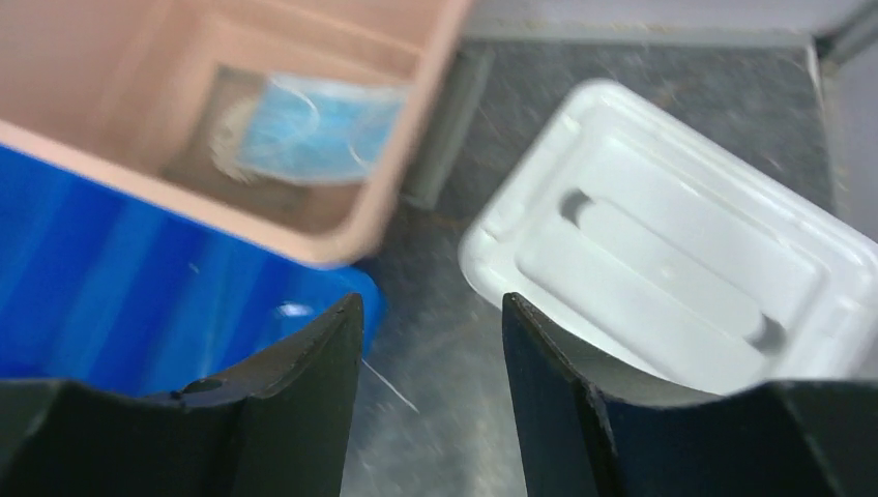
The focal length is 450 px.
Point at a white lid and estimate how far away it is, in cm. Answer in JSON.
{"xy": [675, 258], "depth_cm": 36.9}
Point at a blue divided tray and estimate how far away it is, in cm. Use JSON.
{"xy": [144, 299], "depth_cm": 33.7}
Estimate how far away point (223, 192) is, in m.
0.386
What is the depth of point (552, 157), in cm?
38.1
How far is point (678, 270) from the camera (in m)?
0.367
